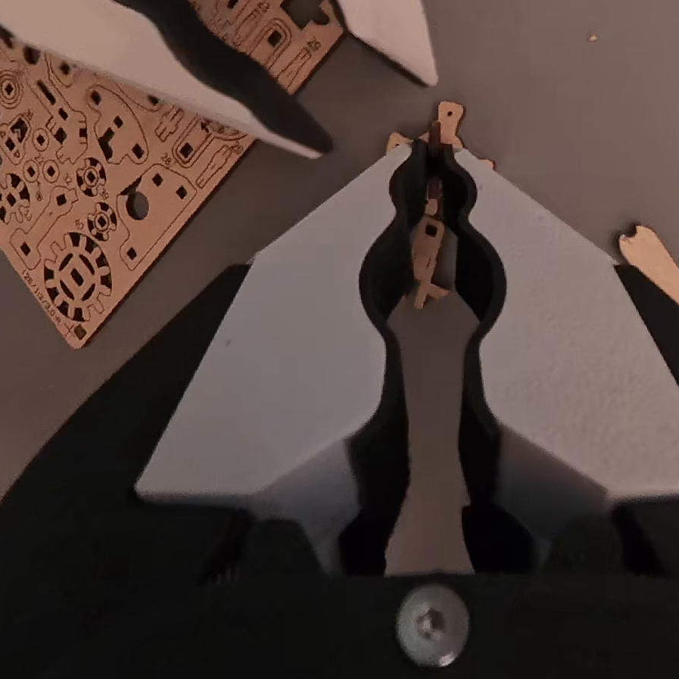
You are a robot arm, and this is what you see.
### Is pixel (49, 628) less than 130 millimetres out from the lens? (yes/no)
Yes.

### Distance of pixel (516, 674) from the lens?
Roughly 53 millimetres.

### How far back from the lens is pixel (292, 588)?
Roughly 60 millimetres.

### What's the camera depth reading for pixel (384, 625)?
Roughly 57 millimetres.

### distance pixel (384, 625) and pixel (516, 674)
Roughly 11 millimetres.

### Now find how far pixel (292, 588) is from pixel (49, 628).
Roughly 22 millimetres.

